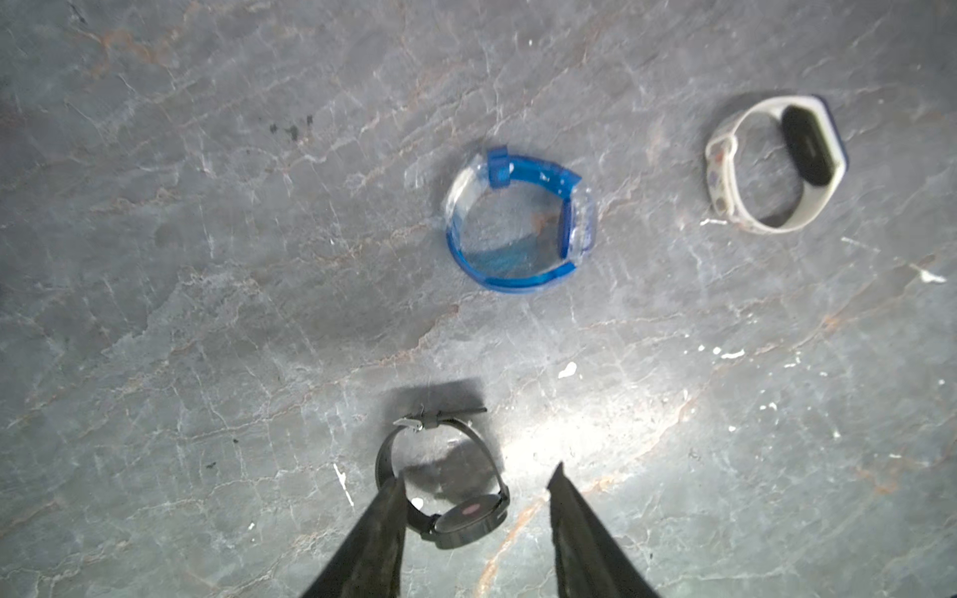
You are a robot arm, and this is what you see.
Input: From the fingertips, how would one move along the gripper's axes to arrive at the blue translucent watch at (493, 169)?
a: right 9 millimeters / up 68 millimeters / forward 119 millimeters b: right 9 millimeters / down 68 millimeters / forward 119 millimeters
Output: a
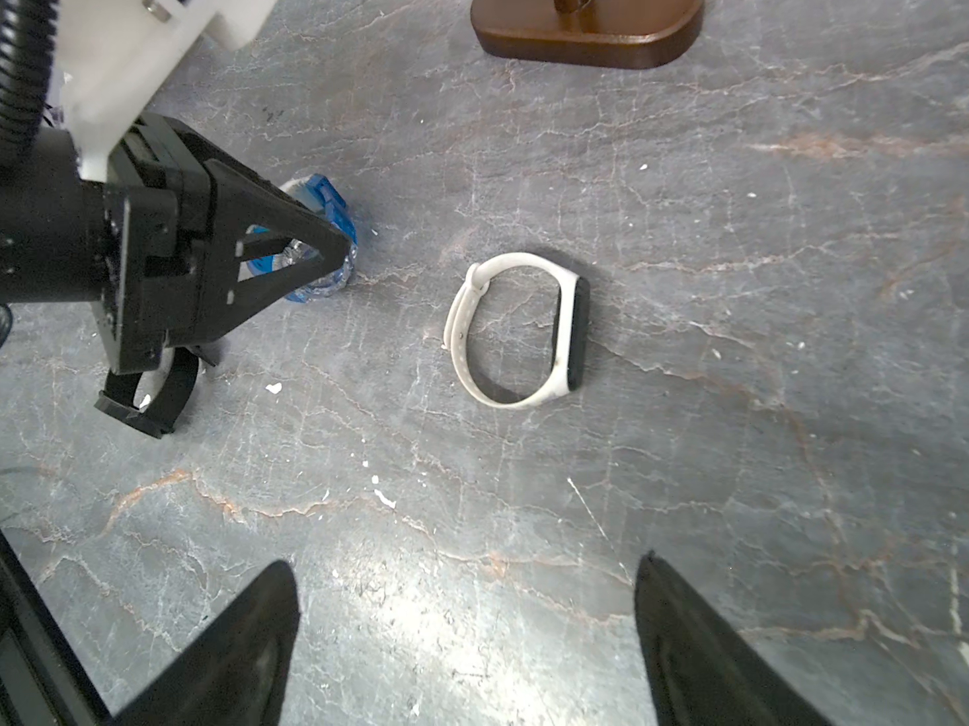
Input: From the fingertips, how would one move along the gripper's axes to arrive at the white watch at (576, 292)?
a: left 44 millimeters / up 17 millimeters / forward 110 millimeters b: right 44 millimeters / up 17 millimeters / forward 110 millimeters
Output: b
